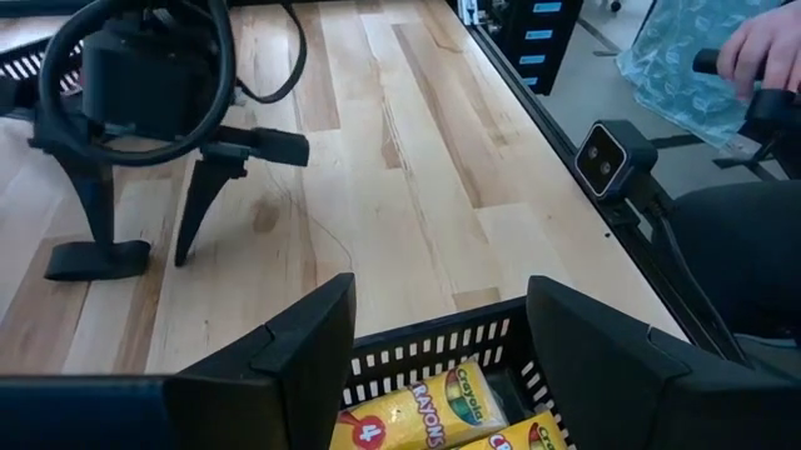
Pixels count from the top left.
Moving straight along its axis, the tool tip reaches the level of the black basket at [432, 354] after 0.07m.
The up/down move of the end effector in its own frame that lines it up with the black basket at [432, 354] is 0.07m down.
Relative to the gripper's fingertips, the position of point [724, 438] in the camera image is lower.
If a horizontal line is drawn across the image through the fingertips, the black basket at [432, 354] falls below it.
